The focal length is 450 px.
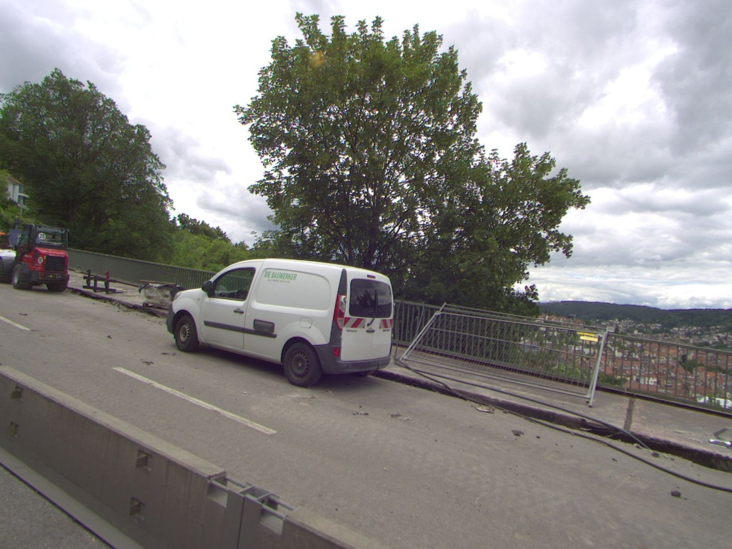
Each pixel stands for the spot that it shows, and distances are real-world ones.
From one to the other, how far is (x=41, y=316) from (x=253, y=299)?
587cm

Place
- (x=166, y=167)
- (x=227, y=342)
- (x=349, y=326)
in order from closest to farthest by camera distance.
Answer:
(x=349, y=326) → (x=227, y=342) → (x=166, y=167)

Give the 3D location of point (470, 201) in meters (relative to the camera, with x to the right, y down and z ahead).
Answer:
(3.13, -2.08, 13.53)

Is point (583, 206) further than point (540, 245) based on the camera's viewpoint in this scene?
No

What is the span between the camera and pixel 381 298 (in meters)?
7.01

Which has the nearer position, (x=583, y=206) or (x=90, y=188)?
(x=583, y=206)

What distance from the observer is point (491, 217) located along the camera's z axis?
44.7 feet

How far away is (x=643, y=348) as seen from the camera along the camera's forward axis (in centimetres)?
816

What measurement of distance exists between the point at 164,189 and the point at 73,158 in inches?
287

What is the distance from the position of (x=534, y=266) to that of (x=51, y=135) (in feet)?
126

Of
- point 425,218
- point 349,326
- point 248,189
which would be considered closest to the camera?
point 349,326

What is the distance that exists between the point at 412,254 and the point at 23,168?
36341 millimetres

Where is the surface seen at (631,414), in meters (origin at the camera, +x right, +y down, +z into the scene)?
(4.12, 2.10, 6.91)

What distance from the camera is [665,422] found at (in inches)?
260

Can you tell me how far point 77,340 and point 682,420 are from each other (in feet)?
32.5

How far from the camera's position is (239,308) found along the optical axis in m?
7.21

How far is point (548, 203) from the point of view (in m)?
11.5

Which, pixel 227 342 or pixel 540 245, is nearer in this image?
pixel 227 342

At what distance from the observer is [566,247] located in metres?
13.7

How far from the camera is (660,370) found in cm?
802

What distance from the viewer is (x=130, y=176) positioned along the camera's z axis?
4188 cm

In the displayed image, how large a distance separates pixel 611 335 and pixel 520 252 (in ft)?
19.5

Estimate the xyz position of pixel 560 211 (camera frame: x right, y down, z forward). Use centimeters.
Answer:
(510, -159, 1181)
